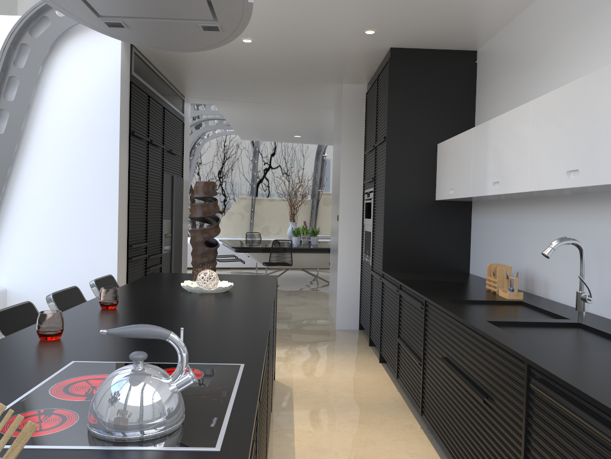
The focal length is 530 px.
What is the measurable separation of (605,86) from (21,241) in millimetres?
4579

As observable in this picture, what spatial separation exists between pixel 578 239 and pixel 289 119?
613 cm

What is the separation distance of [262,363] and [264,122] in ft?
25.1

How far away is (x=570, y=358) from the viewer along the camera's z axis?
1.95 metres

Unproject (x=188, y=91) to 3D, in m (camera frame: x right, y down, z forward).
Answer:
(-1.52, -1.78, 6.85)

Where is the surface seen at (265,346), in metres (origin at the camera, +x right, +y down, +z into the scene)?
(-0.15, 0.44, 1.99)

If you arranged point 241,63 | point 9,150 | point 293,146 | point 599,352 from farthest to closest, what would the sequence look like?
point 293,146 > point 241,63 > point 9,150 > point 599,352

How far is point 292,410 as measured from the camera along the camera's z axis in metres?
3.66

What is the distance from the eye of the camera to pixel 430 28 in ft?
14.2

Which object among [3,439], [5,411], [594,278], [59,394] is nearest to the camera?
[3,439]

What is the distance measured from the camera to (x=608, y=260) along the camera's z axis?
9.18 feet

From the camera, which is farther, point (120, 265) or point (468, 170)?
point (120, 265)

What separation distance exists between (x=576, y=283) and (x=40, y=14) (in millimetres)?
4675

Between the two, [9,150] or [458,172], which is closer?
[458,172]

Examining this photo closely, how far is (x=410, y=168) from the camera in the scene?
191 inches

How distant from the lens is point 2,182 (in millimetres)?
4598

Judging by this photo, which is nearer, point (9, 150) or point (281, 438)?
point (281, 438)

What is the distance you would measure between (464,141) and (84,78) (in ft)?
10.8

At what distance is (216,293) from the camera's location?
325 cm

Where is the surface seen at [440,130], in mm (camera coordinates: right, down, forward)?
(1241, -907, 4861)

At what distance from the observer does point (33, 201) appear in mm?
4696

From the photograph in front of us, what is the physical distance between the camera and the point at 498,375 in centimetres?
222

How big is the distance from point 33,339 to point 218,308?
37.7 inches
